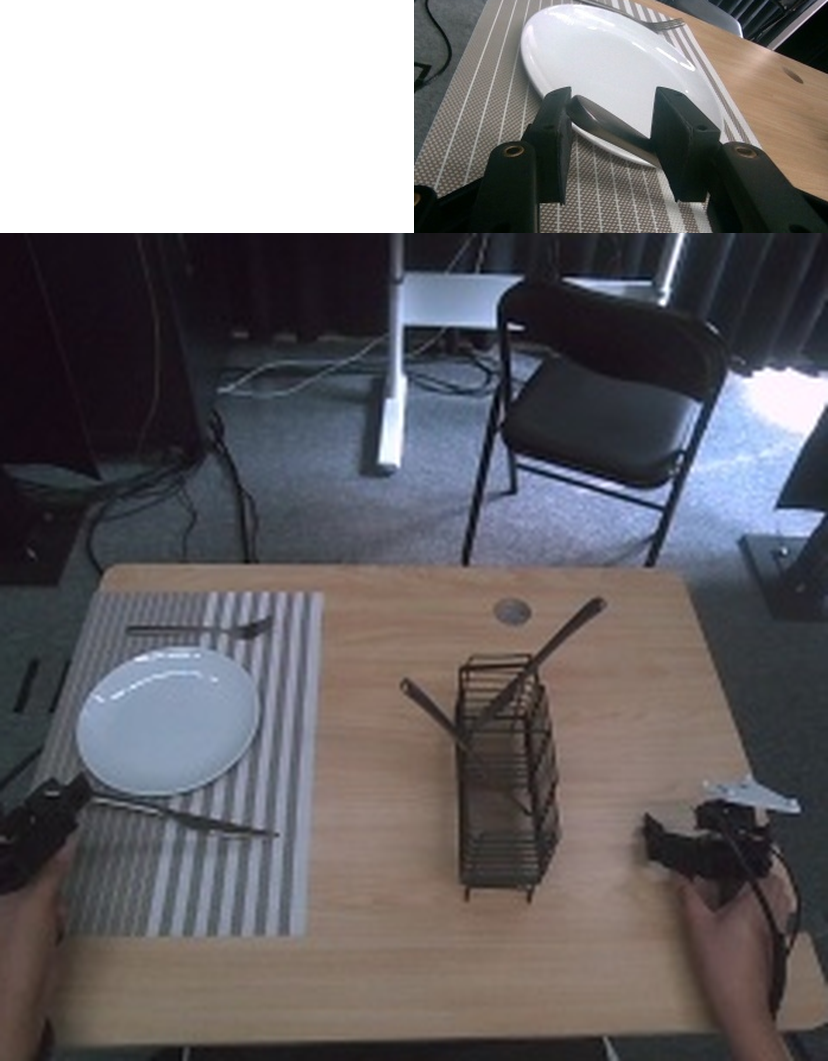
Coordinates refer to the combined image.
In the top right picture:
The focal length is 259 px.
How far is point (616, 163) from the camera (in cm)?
18.4
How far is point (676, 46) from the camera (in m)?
0.365
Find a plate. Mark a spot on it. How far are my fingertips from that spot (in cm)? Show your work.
Where the fingertips would meet: pixel (611, 118), depth ≈ 11.4 cm
Plate: pixel (605, 55), depth ≈ 26.7 cm
Forward = object depth - fingertip depth = 26.7 - 11.4 = 15.3 cm
Right of the fingertips ≈ 0.7 cm
Down from the fingertips ≈ -5.5 cm
Total distance = √(forward² + right² + down²) = √(15.3² + 0.7² + (-5.5)²) = 16.3 cm
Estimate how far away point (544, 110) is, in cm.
9.0
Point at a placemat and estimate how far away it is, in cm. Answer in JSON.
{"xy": [485, 114], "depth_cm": 16.8}
